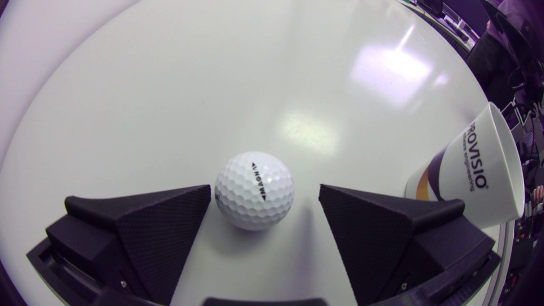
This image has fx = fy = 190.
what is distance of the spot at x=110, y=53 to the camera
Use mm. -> About 192 millimetres.
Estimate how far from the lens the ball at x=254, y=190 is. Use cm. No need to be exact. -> About 9 centimetres.
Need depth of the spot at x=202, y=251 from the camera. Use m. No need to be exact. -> About 0.10 metres.
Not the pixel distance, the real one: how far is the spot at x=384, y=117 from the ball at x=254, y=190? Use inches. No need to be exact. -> About 6 inches.
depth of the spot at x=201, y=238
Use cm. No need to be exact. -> About 11 centimetres.
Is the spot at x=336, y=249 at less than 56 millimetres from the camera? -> No.
